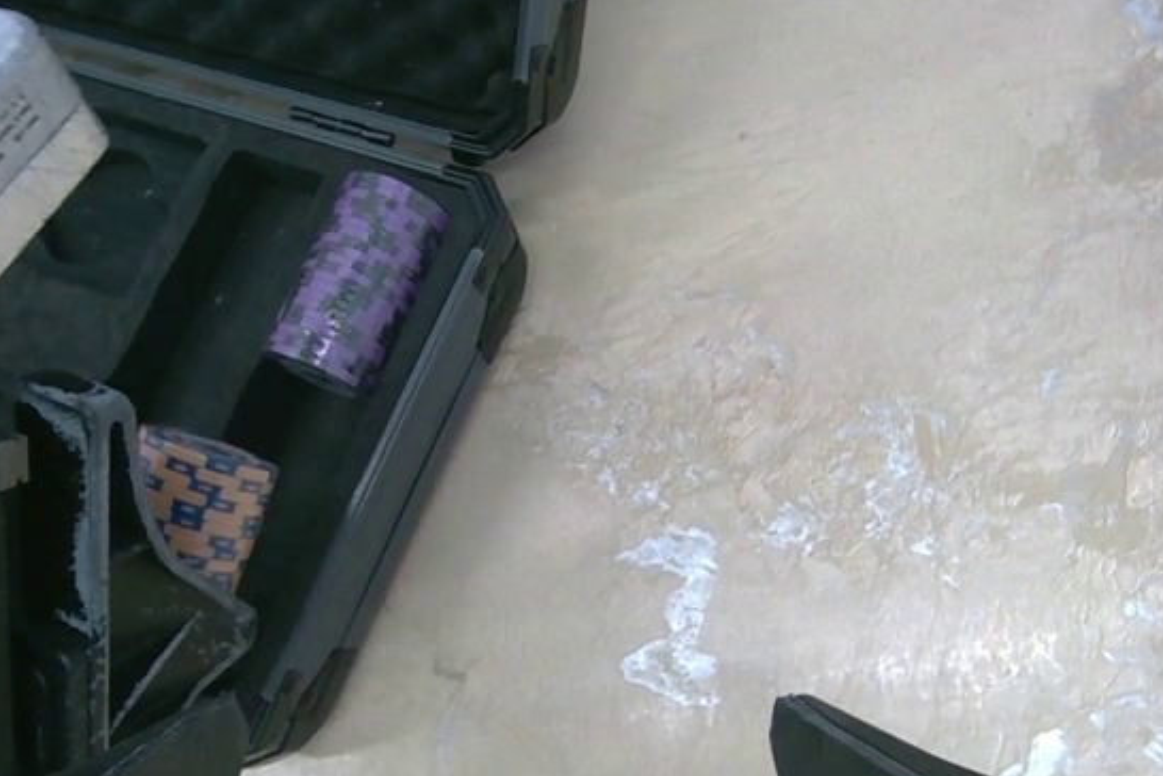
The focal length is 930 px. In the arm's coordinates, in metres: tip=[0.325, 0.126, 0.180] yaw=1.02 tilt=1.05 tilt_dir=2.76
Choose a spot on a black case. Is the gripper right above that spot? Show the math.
Black case: at (282, 75)
Where the gripper would land: (647, 737)
Error right in the image ~ -0.115 m
Error up in the image ~ 0.233 m
Image right, in the arm's axes = (cos(yaw), sin(yaw)) = (cos(1.02), sin(1.02)) = (0.523, 0.852)
Image up, in the arm's axes = (-sin(yaw), cos(yaw)) = (-0.852, 0.523)
Move = error right * image right + error up * image up = -0.115 * (0.523, 0.852) + 0.233 * (-0.852, 0.523) = (-0.259, 0.024) m
Target = tip + move = (0.325, 0.126) + (-0.259, 0.024) = (0.066, 0.150) m
Distance to move = sqrt((-0.259)**2 + 0.024**2) = 0.260 m
Lined up (within 0.02 m)? 0.260 >= 0.02, so no
